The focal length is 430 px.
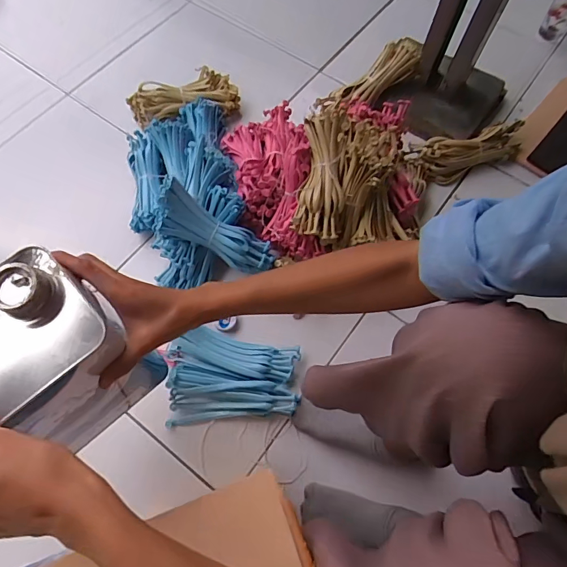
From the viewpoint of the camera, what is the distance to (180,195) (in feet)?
2.157

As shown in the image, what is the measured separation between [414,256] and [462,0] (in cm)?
60.8

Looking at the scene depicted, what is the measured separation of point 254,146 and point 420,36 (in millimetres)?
615

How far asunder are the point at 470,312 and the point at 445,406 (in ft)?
0.240

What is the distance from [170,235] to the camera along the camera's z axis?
0.670 metres

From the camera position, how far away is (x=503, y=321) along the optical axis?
12.04 inches

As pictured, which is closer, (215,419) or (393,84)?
(215,419)

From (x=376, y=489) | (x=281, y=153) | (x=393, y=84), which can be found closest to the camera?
(x=376, y=489)

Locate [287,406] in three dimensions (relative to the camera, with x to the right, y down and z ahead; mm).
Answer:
(6, 187, 652)

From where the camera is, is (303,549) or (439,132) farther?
(439,132)

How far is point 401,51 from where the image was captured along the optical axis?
0.802 m

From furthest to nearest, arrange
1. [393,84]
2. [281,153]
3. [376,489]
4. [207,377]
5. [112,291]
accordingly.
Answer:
1. [393,84]
2. [281,153]
3. [207,377]
4. [376,489]
5. [112,291]

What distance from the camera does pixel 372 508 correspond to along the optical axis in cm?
59.6

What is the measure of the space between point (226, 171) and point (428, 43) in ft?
1.474

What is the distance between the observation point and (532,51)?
3.203 ft

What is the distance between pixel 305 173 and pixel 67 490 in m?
0.540

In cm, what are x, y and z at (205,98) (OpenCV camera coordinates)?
(-15.2, -36.1, 83.0)

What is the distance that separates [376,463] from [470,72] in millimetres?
740

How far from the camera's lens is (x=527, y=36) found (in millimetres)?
961

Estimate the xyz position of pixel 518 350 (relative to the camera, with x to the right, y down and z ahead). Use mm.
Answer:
(164, 47, 297)

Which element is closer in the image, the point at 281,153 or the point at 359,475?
the point at 359,475

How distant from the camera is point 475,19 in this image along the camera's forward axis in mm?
712

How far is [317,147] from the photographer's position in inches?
26.50
